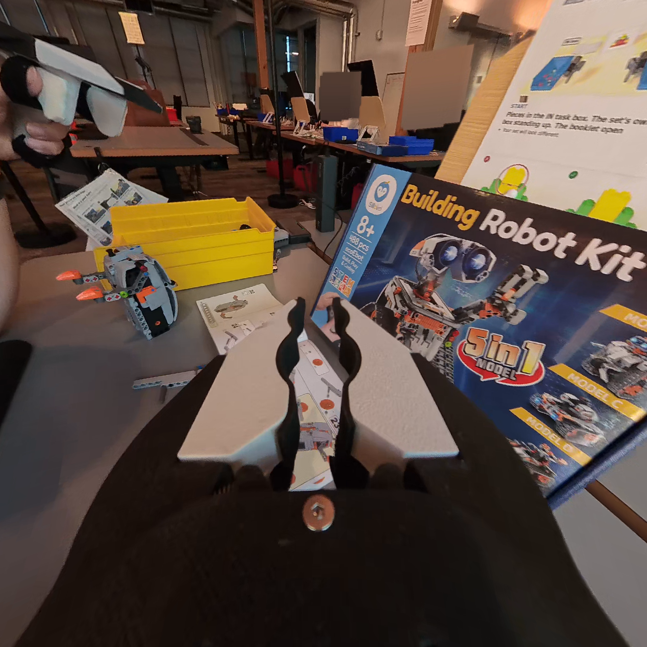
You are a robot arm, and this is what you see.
Check: the point at (340, 291) nearer than 0.2 meters to camera?
A: No
B: Yes
A
distance camera the point at (295, 78)
A: 2.806 meters
B: 6.025 meters
A
camera to the point at (549, 240) distance pls
A: 0.197 meters
B: 0.281 meters
C: 0.137 meters
D: 0.402 meters
A
Tell me by how much the point at (63, 312) is farther from the camera than the point at (526, 297).
A: 0.126 meters
B: 0.233 meters
B
What depth would a depth sensor at the camera report for the point at (374, 413)?
A: 0.040 meters
B: 0.133 meters
C: 0.241 meters
D: 0.073 meters
D
What's the depth to the point at (193, 456)?
A: 0.031 meters
B: 0.064 meters
B
